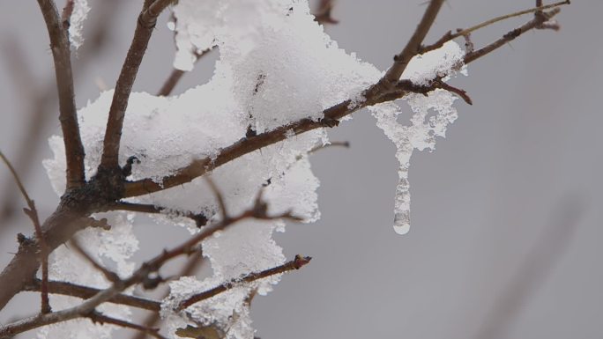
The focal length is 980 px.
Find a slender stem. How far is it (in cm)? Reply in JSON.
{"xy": [93, 291], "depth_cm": 34.2}
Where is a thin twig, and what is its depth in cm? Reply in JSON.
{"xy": [307, 124], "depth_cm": 32.2}
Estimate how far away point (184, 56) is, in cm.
34.8
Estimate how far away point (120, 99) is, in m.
0.324
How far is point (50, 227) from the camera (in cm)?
32.5
